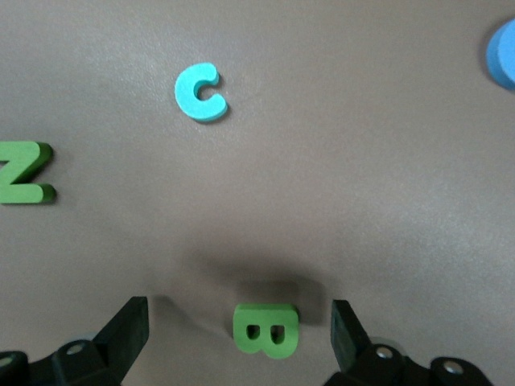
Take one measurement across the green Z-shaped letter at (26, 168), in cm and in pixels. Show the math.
Actual span: about 3.0 cm
Edges: (26, 140), (28, 203)
Apparent span = sqrt((28 - 26)^2 + (203 - 140)^2) = 63 px
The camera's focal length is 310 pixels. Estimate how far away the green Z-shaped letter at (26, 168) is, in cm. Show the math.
Distance = focal length * actual span / apparent span = 310 * 3.0 / 63 = 14.8 cm
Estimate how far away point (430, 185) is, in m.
0.15
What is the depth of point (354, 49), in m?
0.14
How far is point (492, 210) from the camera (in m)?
0.15
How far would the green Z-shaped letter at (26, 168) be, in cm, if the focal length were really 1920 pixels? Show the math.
Distance = focal length * actual span / apparent span = 1920 * 3.0 / 63 = 91.4 cm
